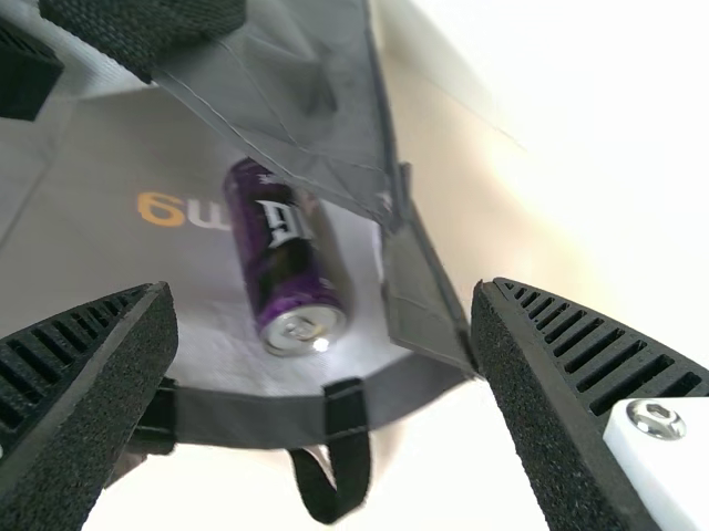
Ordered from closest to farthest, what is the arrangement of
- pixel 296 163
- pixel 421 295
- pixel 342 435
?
pixel 296 163
pixel 421 295
pixel 342 435

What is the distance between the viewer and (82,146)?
0.379 m

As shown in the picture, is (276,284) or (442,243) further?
(442,243)

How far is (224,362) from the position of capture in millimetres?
253

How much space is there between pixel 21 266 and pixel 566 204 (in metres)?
0.437

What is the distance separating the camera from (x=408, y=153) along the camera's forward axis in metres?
0.410

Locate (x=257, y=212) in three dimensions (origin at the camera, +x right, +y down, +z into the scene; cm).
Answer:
(-6.7, -3.5, 29.7)

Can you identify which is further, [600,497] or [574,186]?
[574,186]

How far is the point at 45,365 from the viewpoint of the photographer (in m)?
0.078

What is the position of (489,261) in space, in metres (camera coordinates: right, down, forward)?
(0.108, -0.003, 0.352)

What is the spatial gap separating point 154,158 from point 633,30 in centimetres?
37.4

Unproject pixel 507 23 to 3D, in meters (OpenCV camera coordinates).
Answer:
(0.121, -0.191, 0.341)

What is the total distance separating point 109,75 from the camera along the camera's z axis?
15.1 centimetres

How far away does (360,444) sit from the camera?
0.249 m

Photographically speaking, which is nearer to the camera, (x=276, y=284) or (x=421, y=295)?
(x=421, y=295)

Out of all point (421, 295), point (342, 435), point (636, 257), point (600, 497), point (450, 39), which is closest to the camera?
point (600, 497)

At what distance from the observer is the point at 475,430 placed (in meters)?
0.293

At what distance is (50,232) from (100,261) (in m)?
0.051

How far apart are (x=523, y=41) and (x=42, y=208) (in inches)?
15.96

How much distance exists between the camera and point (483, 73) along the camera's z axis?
1.288ft

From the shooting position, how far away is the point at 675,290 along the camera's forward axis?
33.1cm

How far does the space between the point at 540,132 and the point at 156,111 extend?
1.166 ft

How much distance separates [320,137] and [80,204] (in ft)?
0.961
